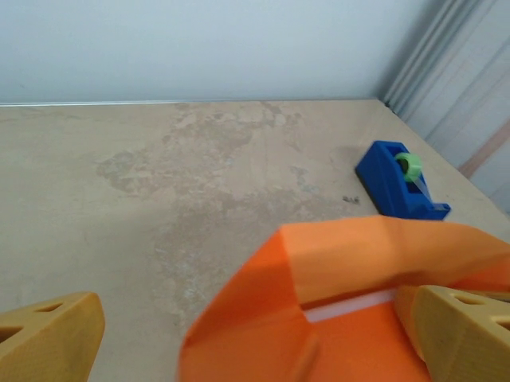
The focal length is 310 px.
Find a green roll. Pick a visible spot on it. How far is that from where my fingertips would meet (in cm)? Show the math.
Where the fingertips would meet: pixel (254, 302), depth ≈ 9.4 cm
Green roll: pixel (409, 162), depth ≈ 45.5 cm
Ahead = object depth − fingertip depth = 45.5 − 9.4 = 36.1 cm
Right of the fingertips ≈ 23.2 cm
Down from the fingertips ≈ -7.3 cm
Straight-line distance = √(ahead² + right² + down²) = √(36.1² + 23.2² + (-7.3)²) = 43.5 cm
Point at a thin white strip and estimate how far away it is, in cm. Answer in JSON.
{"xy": [335, 310], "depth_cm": 17.2}
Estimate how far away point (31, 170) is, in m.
0.360
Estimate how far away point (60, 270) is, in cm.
29.3
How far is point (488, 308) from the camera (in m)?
0.074
